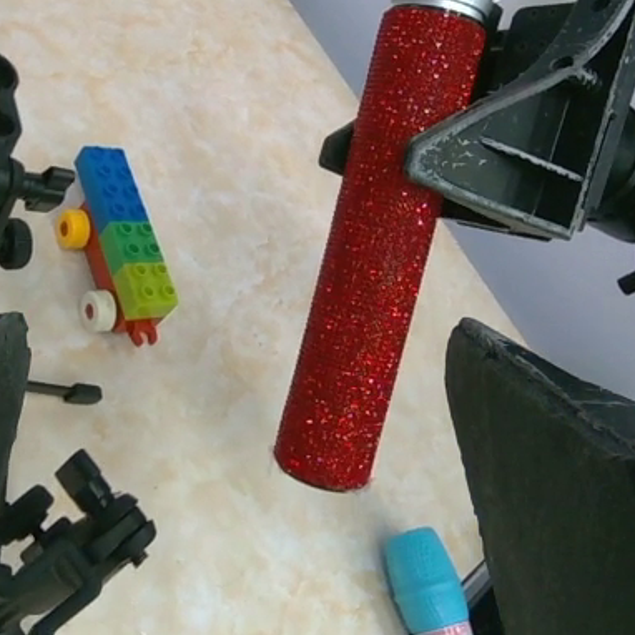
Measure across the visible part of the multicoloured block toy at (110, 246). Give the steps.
Real size ≈ 14.1 cm
Opposite edges: (80, 152), (141, 344)
Size in the image = √((141 − 80)² + (344 − 152)²) = 201 px
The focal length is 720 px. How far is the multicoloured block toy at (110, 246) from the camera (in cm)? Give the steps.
Distance = focal length × real size / size in the image = 720 × 14.1 / 201 = 50.5 cm
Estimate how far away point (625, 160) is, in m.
0.317
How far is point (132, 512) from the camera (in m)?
0.211
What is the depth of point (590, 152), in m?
0.278
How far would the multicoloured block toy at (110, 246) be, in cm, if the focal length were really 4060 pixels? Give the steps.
Distance = focal length × real size / size in the image = 4060 × 14.1 / 201 = 284.8 cm
